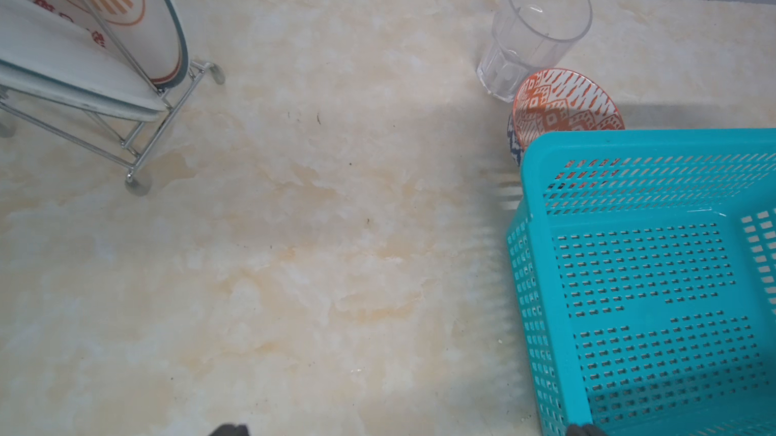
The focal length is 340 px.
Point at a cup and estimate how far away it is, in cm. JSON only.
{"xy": [529, 39], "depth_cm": 29.6}
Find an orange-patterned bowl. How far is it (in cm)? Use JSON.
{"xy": [559, 100], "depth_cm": 33.6}
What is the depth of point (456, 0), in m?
0.40
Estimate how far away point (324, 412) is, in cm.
26.5
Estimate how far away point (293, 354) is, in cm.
27.1
